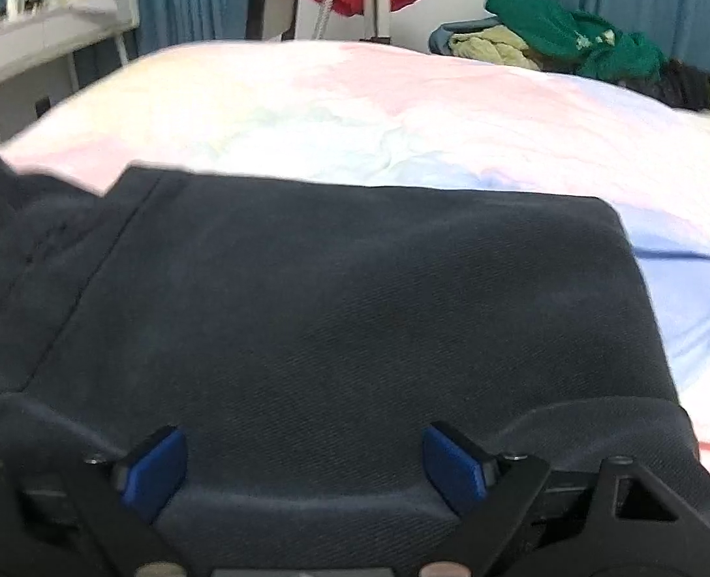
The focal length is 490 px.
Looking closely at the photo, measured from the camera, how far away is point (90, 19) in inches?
56.59

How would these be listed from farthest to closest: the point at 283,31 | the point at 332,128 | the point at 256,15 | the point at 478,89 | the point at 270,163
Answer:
the point at 283,31
the point at 256,15
the point at 478,89
the point at 332,128
the point at 270,163

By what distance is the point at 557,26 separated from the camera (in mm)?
1408

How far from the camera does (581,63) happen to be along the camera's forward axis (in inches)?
53.49

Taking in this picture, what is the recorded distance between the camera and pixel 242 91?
0.52m

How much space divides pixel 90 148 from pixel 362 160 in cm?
25.0

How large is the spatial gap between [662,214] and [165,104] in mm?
512

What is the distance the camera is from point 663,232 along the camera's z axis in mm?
335

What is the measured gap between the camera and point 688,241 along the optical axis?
32.8 centimetres

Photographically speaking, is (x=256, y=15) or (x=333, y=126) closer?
(x=333, y=126)

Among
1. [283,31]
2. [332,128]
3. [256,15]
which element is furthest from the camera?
[283,31]

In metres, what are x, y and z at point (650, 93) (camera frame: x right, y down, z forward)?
(0.902, -0.603, 1.195)

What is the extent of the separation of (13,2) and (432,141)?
1.86m

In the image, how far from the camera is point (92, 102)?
51.5cm

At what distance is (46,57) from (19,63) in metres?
0.13

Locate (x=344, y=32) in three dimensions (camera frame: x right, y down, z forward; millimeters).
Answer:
(-19, -885, 1526)

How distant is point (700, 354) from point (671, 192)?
250 mm

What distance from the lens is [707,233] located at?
34.7 cm

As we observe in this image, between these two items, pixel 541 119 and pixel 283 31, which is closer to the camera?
pixel 541 119

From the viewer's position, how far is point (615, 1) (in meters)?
1.43

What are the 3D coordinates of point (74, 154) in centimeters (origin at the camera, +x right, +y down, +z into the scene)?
(-24.9, -12.7, 37.8)

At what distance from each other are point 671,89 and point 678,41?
544 millimetres

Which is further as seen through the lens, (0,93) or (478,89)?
(0,93)
